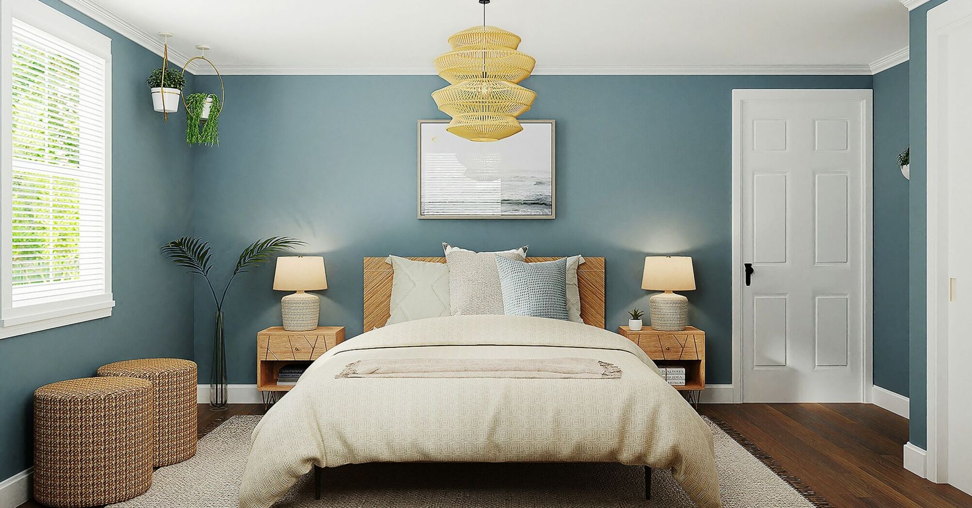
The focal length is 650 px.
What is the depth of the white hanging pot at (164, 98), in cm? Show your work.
Edges: (151, 94), (181, 94)
Real size ≈ 18.7 cm
Size in pixels = 181 − 151 = 30 px
Depth = focal length × real size ÷ size in pixels = 650 × 18.7 ÷ 30 = 405.2 cm
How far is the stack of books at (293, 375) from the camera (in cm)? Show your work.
Edges: (276, 384), (308, 364)
Real size ≈ 25.8 cm
Size in pixels = √((308 − 276)² + (384 − 364)²) = 38 px
Depth = focal length × real size ÷ size in pixels = 650 × 25.8 ÷ 38 = 441.3 cm
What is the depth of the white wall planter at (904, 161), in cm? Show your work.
Edges: (905, 147), (905, 179)
Real size ≈ 19.8 cm
Size in pixels = 179 − 147 = 32 px
Depth = focal length × real size ÷ size in pixels = 650 × 19.8 ÷ 32 = 402.2 cm
